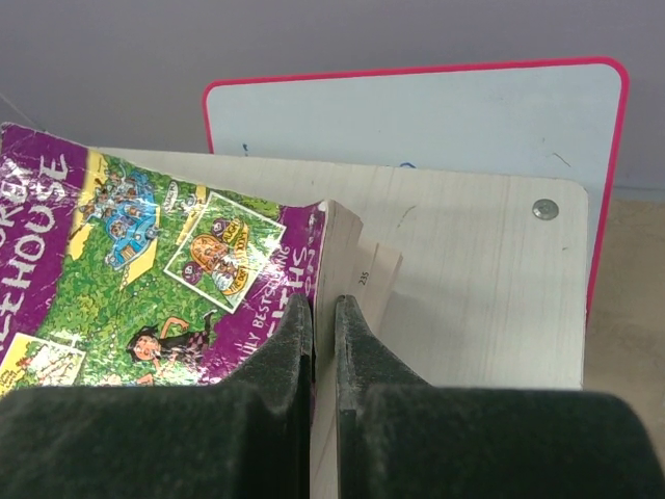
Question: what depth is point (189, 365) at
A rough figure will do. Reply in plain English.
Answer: The depth of point (189, 365) is 15 cm.

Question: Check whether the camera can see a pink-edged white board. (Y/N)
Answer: Y

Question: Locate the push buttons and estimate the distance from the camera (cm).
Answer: The camera can't see the push buttons from here.

